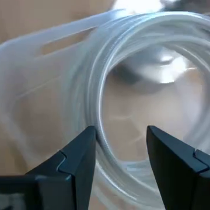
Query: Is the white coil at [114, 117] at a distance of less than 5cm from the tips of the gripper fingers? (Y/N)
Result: N
